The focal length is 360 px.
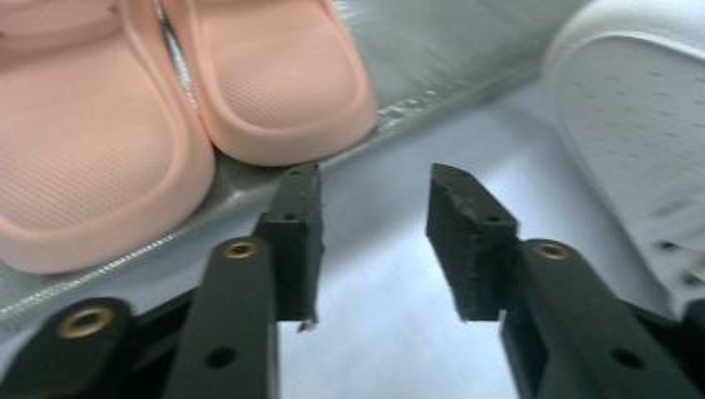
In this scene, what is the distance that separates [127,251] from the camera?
13.9cm

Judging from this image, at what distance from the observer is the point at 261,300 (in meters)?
0.06

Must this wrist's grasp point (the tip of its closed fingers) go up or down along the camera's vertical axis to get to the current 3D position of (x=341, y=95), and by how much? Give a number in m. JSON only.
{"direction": "up", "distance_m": 0.057}

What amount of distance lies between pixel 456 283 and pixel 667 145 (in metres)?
0.10

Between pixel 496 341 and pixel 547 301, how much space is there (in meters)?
0.10

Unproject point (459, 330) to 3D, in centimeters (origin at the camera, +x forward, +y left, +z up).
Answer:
(14.8, -4.4, -5.3)

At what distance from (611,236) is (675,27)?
0.10 metres

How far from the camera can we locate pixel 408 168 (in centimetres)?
19.1

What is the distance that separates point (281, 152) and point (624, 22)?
138mm

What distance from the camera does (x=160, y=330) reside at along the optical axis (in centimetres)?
6.9

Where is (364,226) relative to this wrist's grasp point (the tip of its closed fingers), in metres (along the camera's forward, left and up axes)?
(0.057, 0.004, -0.005)

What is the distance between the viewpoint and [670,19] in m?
0.12

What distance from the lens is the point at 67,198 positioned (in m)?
0.13

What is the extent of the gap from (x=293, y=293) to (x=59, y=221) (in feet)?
0.33

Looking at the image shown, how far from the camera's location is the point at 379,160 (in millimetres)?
193

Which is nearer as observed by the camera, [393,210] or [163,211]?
[163,211]

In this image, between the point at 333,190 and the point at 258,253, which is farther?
the point at 333,190

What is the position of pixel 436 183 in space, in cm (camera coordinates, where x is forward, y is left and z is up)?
(10.0, -2.3, 0.4)

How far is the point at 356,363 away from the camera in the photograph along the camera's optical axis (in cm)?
13.8

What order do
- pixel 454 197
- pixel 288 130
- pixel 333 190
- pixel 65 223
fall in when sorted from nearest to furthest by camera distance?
pixel 454 197 < pixel 65 223 < pixel 288 130 < pixel 333 190

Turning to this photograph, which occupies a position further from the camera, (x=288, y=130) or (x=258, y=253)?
(x=288, y=130)

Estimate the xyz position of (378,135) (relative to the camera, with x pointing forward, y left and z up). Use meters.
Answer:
(0.196, -0.014, 0.035)

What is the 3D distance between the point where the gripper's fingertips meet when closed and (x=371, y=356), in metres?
0.06

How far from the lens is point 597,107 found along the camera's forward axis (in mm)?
144

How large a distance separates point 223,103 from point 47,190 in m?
0.07

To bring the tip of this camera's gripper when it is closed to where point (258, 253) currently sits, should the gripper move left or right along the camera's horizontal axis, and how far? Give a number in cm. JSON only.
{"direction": "left", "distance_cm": 2.9}

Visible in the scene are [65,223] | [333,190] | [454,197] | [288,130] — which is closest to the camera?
[454,197]
